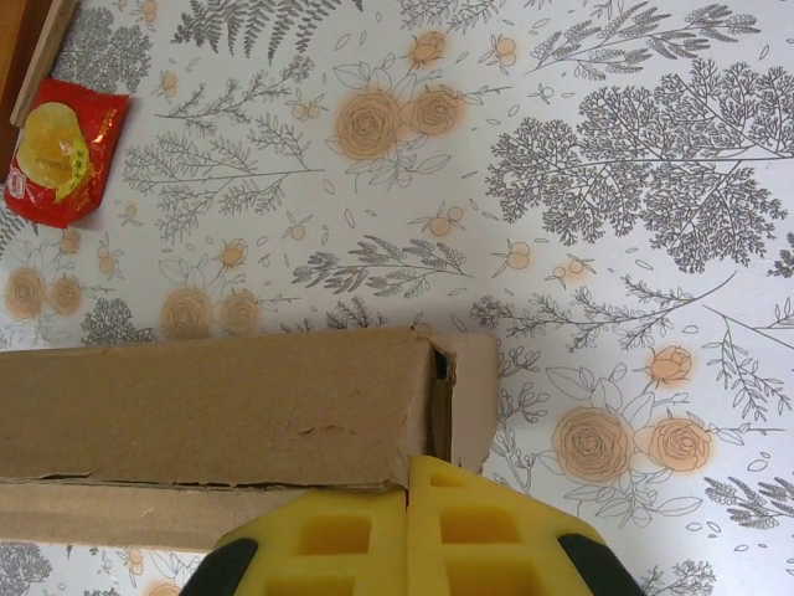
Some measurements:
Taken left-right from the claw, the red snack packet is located 9.5 in left.
